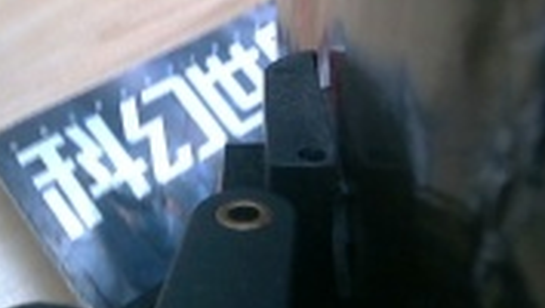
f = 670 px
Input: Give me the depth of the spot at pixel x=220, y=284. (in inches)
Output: I'd say 2.5in.
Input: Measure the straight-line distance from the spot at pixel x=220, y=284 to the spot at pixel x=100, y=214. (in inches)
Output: The distance is about 8.3in.
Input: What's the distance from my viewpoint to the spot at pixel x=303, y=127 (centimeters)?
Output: Roughly 9.4cm from the viewpoint.
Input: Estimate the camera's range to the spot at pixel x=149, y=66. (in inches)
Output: Approximately 12.0in.
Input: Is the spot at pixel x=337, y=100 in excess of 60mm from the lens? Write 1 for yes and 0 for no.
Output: 1
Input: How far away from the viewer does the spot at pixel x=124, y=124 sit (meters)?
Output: Roughly 0.286m from the viewpoint.
